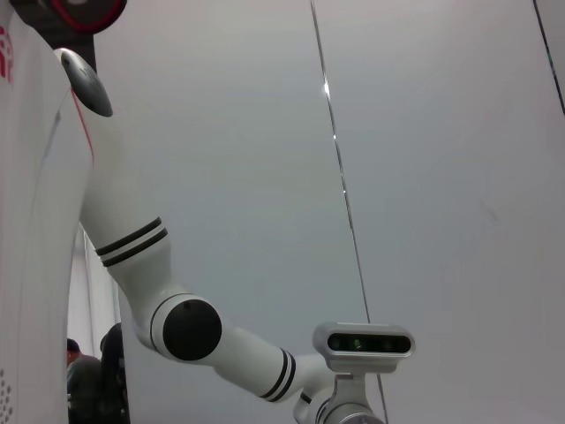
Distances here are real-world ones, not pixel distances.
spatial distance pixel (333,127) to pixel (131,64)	14.5 in
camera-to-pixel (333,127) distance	36.6 in
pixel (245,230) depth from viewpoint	35.0 in
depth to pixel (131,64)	36.9 in
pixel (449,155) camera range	36.5 in
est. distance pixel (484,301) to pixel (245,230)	16.1 in
